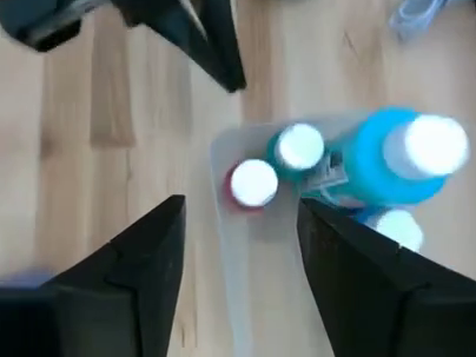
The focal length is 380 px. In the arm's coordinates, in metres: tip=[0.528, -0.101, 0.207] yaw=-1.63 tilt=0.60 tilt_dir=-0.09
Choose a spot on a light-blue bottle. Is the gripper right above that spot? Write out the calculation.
Light-blue bottle: pixel (389, 163)
Where the gripper would land: (215, 230)
Error right in the image ≈ 0.076 m
Error up in the image ≈ 0.029 m
Image right, in the arm's axes = (cos(yaw), sin(yaw)) = (cos(-1.63), sin(-1.63)) = (-0.059, -0.998)
Image up, in the arm's axes = (-sin(yaw), cos(yaw)) = (0.998, -0.059)
Move = error right × image right + error up × image up = 0.076 × (-0.059, -0.998) + 0.029 × (0.998, -0.059) = (0.024, -0.078) m
Goal = tip + move = (0.528, -0.101) + (0.024, -0.078) = (0.552, -0.179) m
Distance to move = √(0.024² + (-0.078)²) = 0.082 m
Lined up (within 0.02 m)? 0.082 ≥ 0.02, so no
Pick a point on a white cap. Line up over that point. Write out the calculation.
White cap: pixel (425, 146)
Where the gripper would land: (215, 230)
Error right in the image ≈ 0.081 m
Error up in the image ≈ 0.031 m
Image right, in the arm's axes = (cos(yaw), sin(yaw)) = (cos(-1.63), sin(-1.63)) = (-0.059, -0.998)
Image up, in the arm's axes = (-sin(yaw), cos(yaw)) = (0.998, -0.059)
Move = error right × image right + error up × image up = 0.081 × (-0.059, -0.998) + 0.031 × (0.998, -0.059) = (0.026, -0.083) m
Goal = tip + move = (0.528, -0.101) + (0.026, -0.083) = (0.554, -0.184) m
Distance to move = √(0.026² + (-0.083)²) = 0.087 m
Lined up to begin with (within 0.02 m)? 0.087 ≥ 0.02, so no
